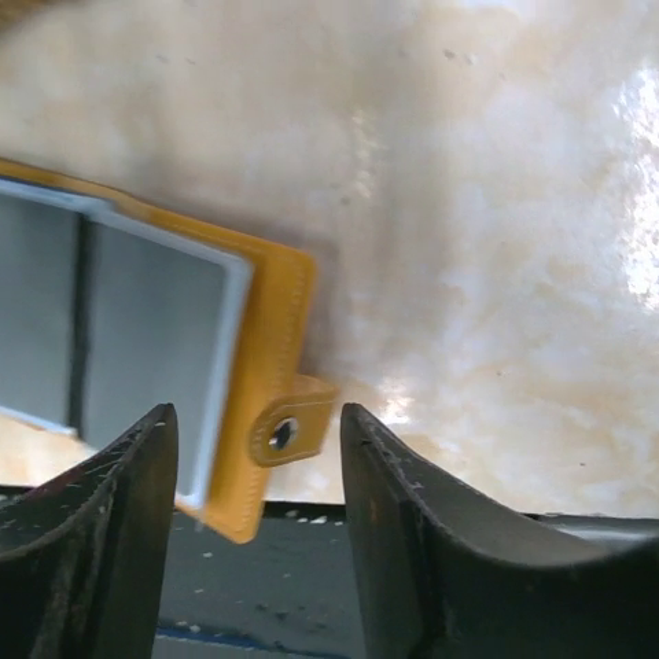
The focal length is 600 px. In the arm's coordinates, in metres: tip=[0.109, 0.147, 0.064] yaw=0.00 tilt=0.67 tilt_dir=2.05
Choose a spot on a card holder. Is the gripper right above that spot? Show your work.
Card holder: at (276, 411)
Spot straight below the gripper: (297, 374)
Offset right in the picture ~ -0.005 m
Offset up in the picture ~ -0.011 m
Picture right, in the arm's axes = (cos(yaw), sin(yaw)) = (cos(0.00), sin(0.00)) = (1.000, 0.000)
Picture up, in the arm's axes = (-sin(yaw), cos(yaw)) = (0.000, 1.000)
Move = offset right * picture right + offset up * picture up = -0.005 * (1.000, 0.000) + (-0.011) * (0.000, 1.000) = (-0.005, -0.011) m
Goal = tip + move = (0.109, 0.147) + (-0.005, -0.011) = (0.104, 0.136) m
Distance to move = sqrt((-0.005)**2 + (-0.011)**2) = 0.012 m
Lined up (within 0.02 m)? 0.012 < 0.02, so yes
